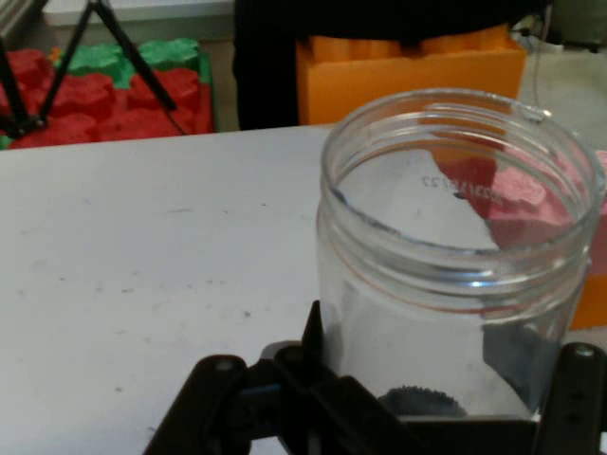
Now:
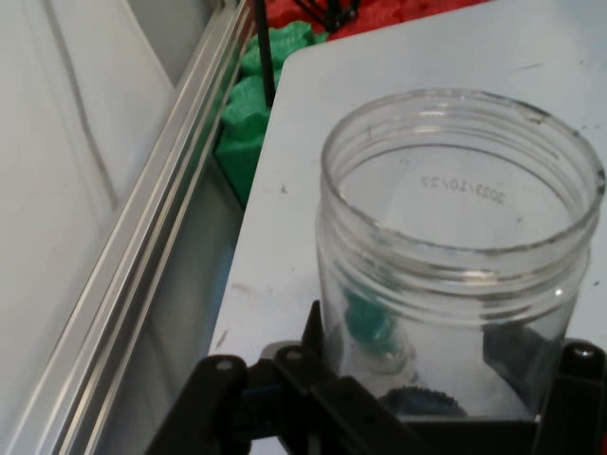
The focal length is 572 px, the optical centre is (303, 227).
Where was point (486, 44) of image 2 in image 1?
[149, 182]
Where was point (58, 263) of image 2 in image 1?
out of view
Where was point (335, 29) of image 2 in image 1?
[19, 137]
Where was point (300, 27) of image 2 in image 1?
out of view
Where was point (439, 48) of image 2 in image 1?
[103, 179]
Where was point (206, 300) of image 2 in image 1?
out of view
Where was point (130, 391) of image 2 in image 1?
out of view
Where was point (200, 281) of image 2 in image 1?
out of view
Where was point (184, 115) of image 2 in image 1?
out of view
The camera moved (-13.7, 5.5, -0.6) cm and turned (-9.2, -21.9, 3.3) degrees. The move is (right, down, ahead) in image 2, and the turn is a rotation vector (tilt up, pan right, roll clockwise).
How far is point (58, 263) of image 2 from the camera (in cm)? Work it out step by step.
Same point in image 1: out of view, so can't triangulate
Depth by eye ~ 61.1 cm
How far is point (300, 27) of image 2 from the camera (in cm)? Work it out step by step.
Same point in image 1: out of view, so can't triangulate
Depth by eye ~ 97.2 cm
